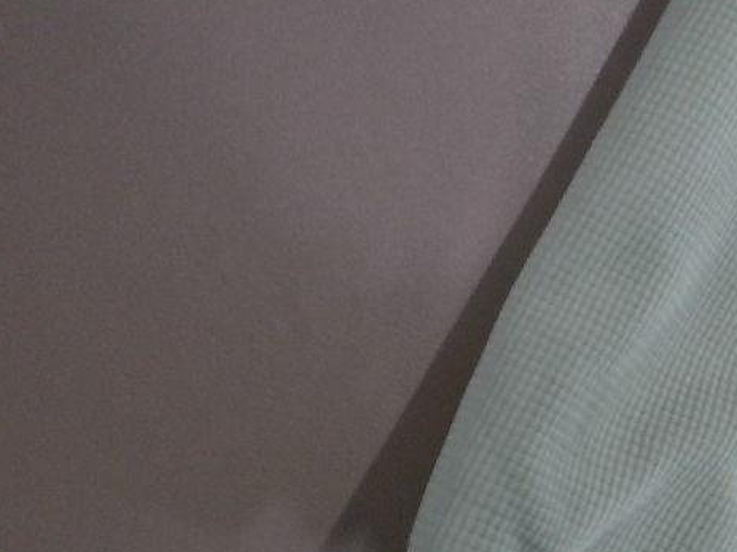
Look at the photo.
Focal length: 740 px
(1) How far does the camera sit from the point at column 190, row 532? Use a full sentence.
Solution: The estimated depth of the point at column 190, row 532 from the camera is 15.1 centimetres.
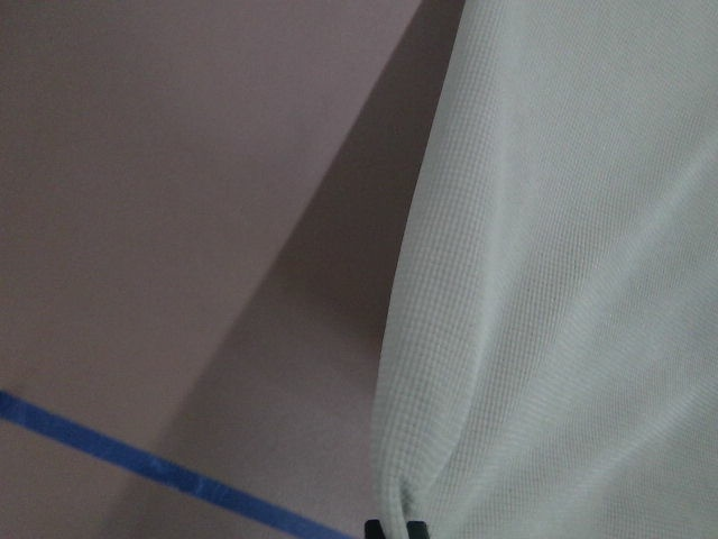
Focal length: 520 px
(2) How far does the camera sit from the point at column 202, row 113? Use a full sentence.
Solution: The estimated depth of the point at column 202, row 113 from the camera is 21.1 centimetres.
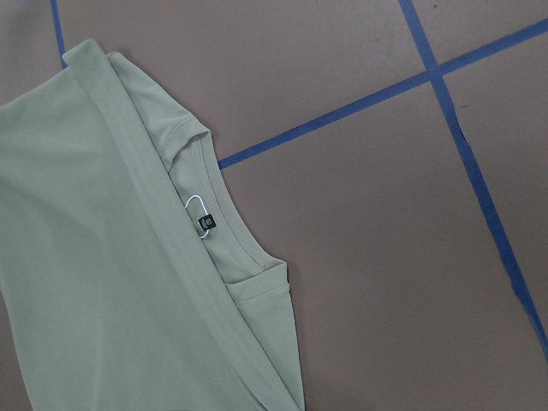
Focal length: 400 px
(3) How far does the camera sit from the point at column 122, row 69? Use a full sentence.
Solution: The estimated depth of the point at column 122, row 69 from the camera is 47.3 centimetres.
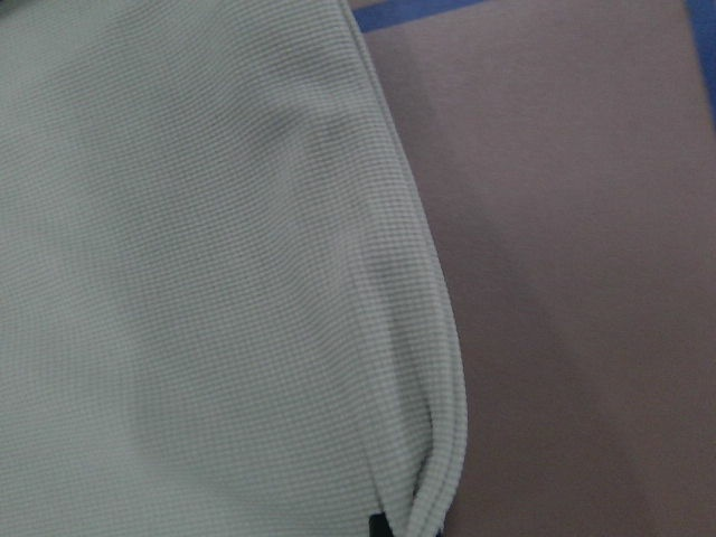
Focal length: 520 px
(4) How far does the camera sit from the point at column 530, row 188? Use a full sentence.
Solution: The estimated depth of the point at column 530, row 188 from the camera is 18.1 centimetres.
